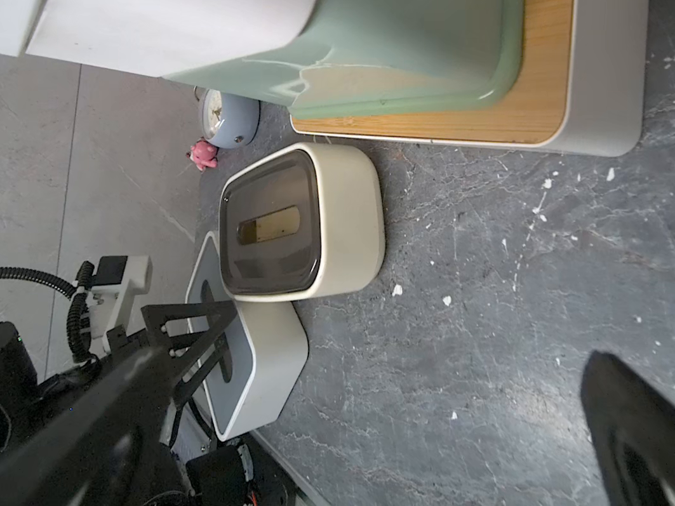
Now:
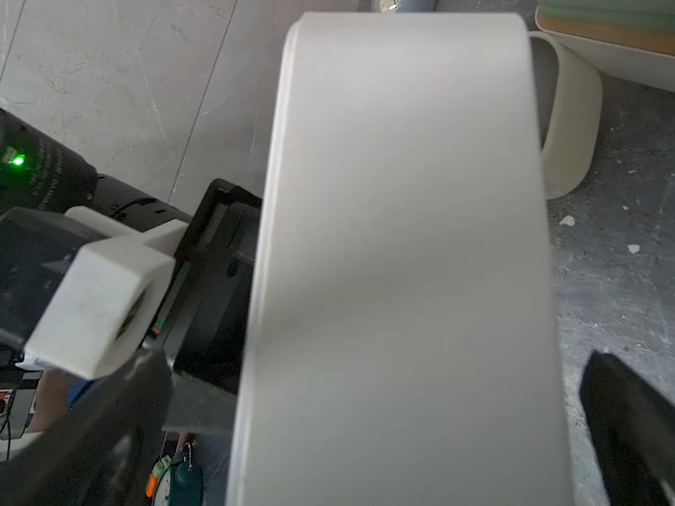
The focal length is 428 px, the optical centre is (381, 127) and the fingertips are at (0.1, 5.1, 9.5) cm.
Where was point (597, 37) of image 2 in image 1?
[332, 130]
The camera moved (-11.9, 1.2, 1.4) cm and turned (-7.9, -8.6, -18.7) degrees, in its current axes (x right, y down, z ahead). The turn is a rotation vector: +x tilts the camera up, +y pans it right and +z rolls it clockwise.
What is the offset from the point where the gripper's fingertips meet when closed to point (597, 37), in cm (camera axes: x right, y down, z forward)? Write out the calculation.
Match in image 1: (332, 130)
Lens distortion: small
Corrected for the turn = (332, 130) rotated by (7.9, 8.6, 18.7) degrees = (407, 66)
Disparity in x = 407 - 597 = -190 px
Pixels from centre = 407 - 381 = 26 px
Depth = (focal length * move right - pixels from centre * move ahead) / disparity = (428 * (-11.9) - 26 * 1.4) / (-190) = (-5093.2 - 36.4) / (-190) = -5129.6 / (-190) = 27.0 cm
Right of the camera ~ 13.7 cm
Down from the camera ~ -5.3 cm
From the fingertips = (right, down, depth) - fingertips = (13.7, -5.3, 27.0) - (0.1, 5.1, 9.5) = (13.6, -10.4, 17.5) cm
Between the fingers? no
